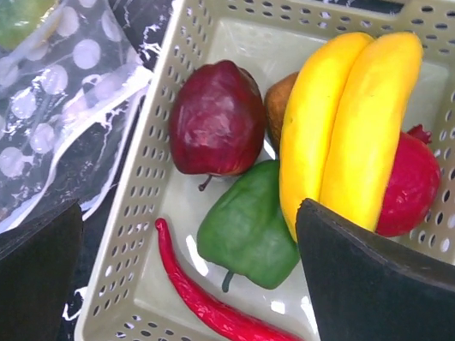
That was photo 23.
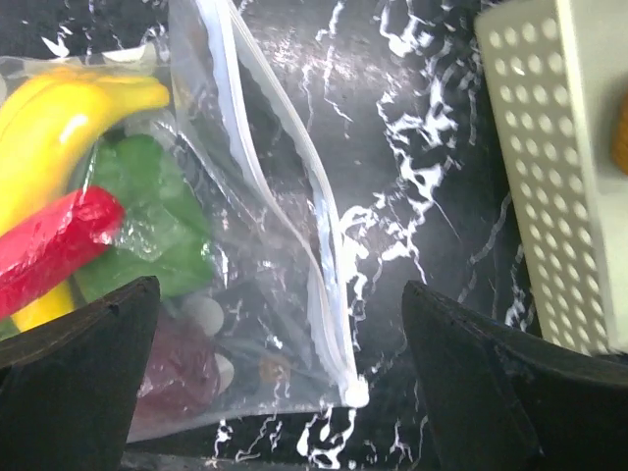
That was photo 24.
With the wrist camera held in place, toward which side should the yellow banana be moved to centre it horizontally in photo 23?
left

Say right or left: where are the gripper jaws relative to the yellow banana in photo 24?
right

